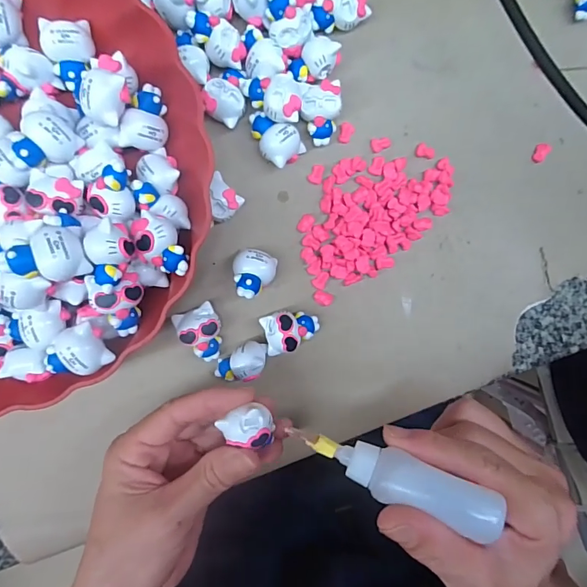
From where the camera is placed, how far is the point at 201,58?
0.808ft

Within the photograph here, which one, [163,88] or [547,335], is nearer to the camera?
[163,88]

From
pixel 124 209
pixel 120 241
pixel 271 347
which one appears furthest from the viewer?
pixel 271 347

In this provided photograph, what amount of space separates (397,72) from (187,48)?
0.130 metres

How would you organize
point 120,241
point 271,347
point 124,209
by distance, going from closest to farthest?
point 120,241 < point 124,209 < point 271,347

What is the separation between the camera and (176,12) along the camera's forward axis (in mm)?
240

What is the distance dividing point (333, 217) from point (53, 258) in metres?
0.157

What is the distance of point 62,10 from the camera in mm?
245

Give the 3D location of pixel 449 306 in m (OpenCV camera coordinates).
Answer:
(0.106, 0.009, 0.280)

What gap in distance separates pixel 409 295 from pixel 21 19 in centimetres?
28.0

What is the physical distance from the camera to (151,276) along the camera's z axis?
0.240m

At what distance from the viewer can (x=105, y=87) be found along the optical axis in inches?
8.53

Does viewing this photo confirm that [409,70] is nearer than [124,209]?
No

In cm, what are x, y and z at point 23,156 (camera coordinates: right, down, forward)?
(-13.6, -6.9, 21.8)

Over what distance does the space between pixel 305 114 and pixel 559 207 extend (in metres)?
0.183

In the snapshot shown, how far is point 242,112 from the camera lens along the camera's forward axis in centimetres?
25.5

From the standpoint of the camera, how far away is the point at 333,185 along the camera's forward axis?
269 mm

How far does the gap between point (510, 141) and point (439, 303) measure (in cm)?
11.6

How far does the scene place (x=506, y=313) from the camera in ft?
0.917

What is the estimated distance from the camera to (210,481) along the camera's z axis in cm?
21.1

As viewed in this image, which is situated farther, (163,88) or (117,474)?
(163,88)

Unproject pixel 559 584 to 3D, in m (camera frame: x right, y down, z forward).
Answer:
(0.601, 0.657, 0.909)

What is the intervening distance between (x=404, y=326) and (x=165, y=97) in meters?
0.202
